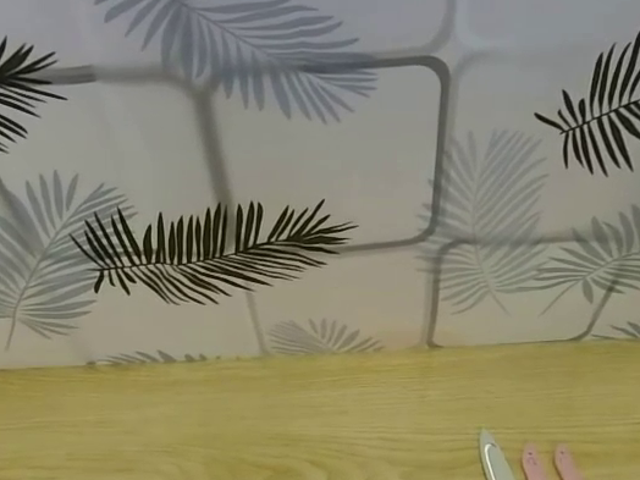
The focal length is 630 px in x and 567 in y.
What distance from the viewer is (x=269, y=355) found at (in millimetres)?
749

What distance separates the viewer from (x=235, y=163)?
1.787 ft

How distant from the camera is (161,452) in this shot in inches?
24.80

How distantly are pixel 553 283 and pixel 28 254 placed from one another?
52.3cm

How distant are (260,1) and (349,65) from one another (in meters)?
0.08

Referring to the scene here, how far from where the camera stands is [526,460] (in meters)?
0.59

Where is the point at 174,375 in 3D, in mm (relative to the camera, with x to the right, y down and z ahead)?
(-171, 177, 731)

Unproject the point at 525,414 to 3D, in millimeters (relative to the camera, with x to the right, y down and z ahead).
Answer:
(221, 208, 656)

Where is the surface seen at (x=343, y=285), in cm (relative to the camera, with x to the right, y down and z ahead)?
(2.5, 5.2, 64.7)

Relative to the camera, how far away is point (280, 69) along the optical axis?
19.22 inches

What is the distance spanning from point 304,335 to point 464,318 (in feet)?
0.59

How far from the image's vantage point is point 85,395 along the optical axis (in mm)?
704

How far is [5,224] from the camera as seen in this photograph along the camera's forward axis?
1.935 feet

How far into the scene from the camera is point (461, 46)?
490 mm

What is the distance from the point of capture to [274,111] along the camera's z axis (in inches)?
20.12
